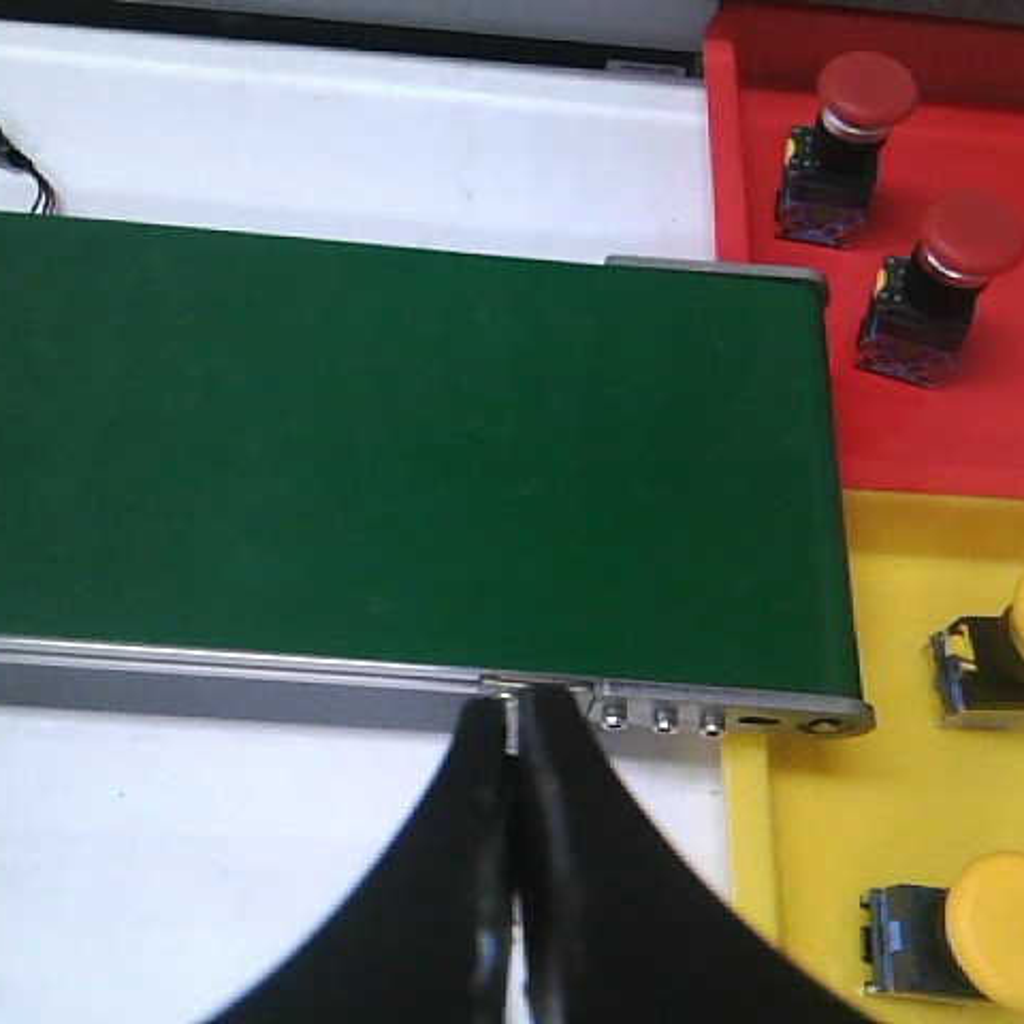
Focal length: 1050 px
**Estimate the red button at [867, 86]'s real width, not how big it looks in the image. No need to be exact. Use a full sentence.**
The red button at [867, 86] has a width of 4 cm.

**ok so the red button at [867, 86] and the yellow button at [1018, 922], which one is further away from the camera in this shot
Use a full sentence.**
Measured from the camera, the farther of the red button at [867, 86] and the yellow button at [1018, 922] is the red button.

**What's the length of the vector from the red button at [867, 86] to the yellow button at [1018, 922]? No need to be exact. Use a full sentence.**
The actual distance between the red button at [867, 86] and the yellow button at [1018, 922] is close to 30 cm.

